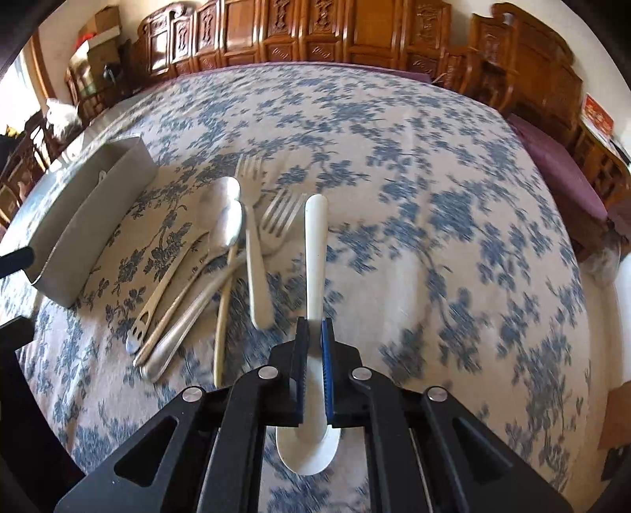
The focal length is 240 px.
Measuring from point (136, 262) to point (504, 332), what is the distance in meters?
0.307

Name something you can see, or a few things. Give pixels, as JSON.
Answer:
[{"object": "tray", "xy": [91, 205]}]

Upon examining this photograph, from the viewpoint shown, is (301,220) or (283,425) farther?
(301,220)

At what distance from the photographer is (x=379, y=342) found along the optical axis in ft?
0.457

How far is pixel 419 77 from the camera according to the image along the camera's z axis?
0.735 metres

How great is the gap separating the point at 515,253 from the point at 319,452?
22.6 centimetres

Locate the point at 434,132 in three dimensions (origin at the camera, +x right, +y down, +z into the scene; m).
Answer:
(0.166, -0.185, 0.270)

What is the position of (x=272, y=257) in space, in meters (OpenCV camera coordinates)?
(-0.030, -0.006, 0.172)

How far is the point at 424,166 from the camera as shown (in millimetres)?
226

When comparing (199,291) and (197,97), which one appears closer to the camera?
(199,291)

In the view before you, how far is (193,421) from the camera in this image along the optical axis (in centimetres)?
5.2

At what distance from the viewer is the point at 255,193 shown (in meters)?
0.206

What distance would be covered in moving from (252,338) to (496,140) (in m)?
0.453

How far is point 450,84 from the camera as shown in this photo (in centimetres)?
56.3

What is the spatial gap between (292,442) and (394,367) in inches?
2.90

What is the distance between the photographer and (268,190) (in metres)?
0.209

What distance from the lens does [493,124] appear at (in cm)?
31.8

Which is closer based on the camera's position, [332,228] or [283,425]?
[283,425]
